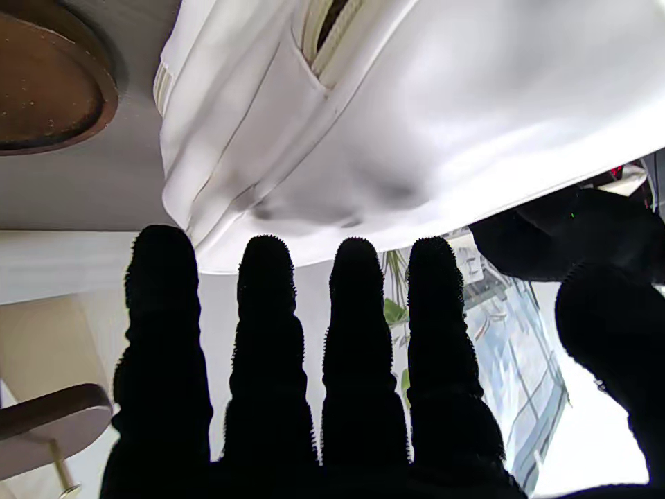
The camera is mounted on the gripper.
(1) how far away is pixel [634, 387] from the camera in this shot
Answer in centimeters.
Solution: 6.1 centimeters
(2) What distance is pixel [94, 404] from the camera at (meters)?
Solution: 0.198 meters
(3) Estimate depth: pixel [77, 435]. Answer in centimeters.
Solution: 20.4 centimeters
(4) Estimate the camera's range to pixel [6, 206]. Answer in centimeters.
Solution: 29.5 centimeters
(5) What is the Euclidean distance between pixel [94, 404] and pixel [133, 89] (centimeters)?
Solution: 17.1 centimeters
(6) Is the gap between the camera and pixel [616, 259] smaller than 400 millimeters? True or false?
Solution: true
